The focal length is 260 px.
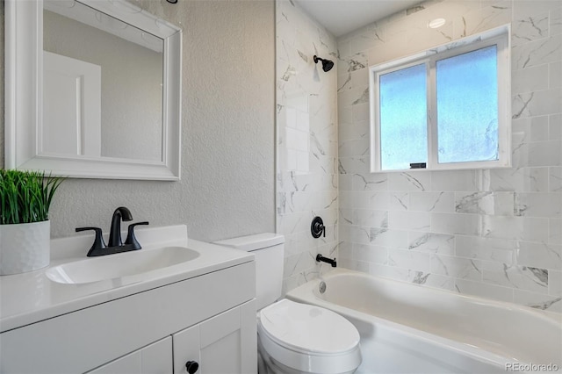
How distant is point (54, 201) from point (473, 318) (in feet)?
8.06

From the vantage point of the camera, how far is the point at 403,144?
2271 millimetres

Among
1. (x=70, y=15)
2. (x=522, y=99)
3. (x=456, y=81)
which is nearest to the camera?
(x=70, y=15)

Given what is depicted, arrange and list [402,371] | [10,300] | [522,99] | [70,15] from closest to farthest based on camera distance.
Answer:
[10,300] < [70,15] < [402,371] < [522,99]

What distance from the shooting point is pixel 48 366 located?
556mm

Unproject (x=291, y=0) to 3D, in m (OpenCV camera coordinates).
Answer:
(0.08, -1.44, 2.03)

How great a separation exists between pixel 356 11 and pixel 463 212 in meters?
1.78

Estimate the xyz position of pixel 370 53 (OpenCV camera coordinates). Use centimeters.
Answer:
(79, -118, 234)

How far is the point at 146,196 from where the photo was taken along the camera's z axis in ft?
3.99

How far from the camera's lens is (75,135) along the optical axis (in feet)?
3.35

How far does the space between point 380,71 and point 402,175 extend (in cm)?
95

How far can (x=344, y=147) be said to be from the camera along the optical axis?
2488mm

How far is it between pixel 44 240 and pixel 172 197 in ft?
1.76

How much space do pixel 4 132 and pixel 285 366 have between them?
4.59ft

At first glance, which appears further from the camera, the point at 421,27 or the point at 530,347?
the point at 421,27

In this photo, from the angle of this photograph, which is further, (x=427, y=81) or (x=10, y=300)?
(x=427, y=81)

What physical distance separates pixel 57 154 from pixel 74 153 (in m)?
0.05

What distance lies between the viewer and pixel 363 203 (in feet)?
7.79

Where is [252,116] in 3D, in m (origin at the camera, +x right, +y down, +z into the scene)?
(-0.19, -0.46, 1.72)

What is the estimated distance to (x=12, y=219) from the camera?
764 millimetres

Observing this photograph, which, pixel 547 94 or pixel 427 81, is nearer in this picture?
pixel 547 94

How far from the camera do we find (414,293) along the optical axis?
2043 mm

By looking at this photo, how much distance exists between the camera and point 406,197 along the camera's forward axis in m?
2.15
